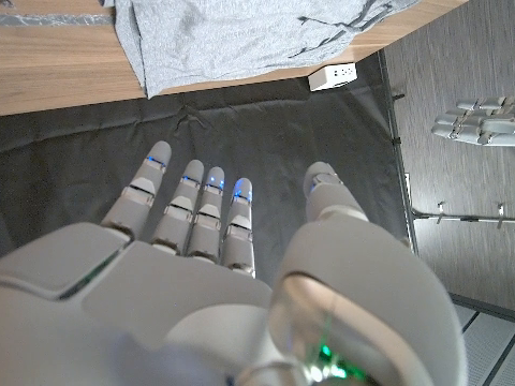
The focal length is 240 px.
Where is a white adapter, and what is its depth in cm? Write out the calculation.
Position in the image: (334, 75)
Opposite edges: (309, 80), (355, 72)
Apparent size = √((355 − 309)² + (80 − 72)²) = 47 px
True size ≈ 15.4 cm
Depth = focal length × true size / apparent size = 240 × 15.4 / 47 = 78.6 cm
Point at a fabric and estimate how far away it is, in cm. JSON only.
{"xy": [193, 41], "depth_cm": 35.6}
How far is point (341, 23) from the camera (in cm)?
42.3
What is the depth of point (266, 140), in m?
0.691
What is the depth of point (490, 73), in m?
1.365
